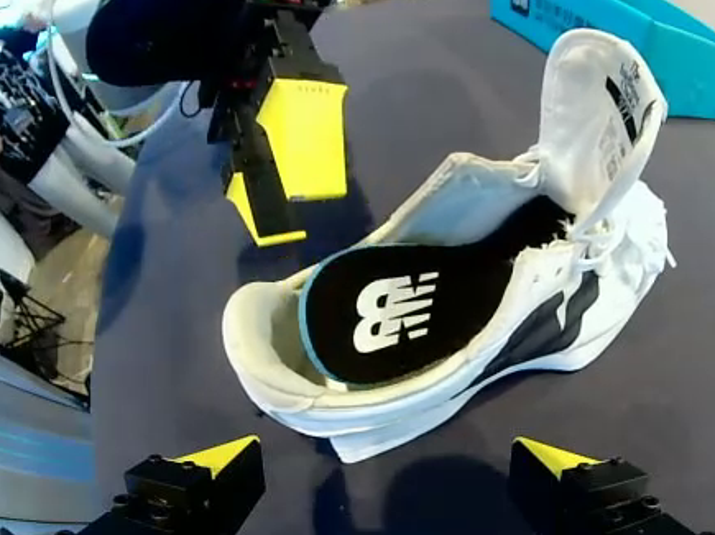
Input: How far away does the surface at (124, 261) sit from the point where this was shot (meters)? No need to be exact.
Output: Roughly 0.33 meters from the viewpoint.
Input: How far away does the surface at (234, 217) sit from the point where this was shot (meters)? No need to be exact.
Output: Roughly 0.32 meters from the viewpoint.
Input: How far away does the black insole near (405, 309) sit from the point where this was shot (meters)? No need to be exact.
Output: Roughly 0.15 meters from the viewpoint.
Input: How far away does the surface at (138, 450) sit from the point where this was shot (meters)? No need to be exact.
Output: Roughly 0.22 meters from the viewpoint.
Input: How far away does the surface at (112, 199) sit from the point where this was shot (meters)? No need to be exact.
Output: Roughly 1.90 meters from the viewpoint.
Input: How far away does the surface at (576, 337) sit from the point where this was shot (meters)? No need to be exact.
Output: Roughly 0.15 meters from the viewpoint.
